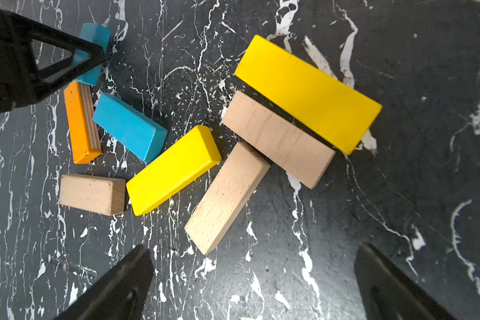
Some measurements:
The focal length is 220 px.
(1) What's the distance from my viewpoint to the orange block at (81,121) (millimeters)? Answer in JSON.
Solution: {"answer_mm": 240}
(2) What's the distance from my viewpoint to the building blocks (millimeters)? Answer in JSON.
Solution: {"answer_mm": 170}
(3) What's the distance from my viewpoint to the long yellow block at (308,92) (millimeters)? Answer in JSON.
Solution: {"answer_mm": 133}
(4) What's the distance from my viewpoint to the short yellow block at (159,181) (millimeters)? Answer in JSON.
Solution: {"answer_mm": 180}
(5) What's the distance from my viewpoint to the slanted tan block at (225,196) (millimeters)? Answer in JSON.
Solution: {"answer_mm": 153}
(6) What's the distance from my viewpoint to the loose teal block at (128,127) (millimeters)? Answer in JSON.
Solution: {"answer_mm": 204}
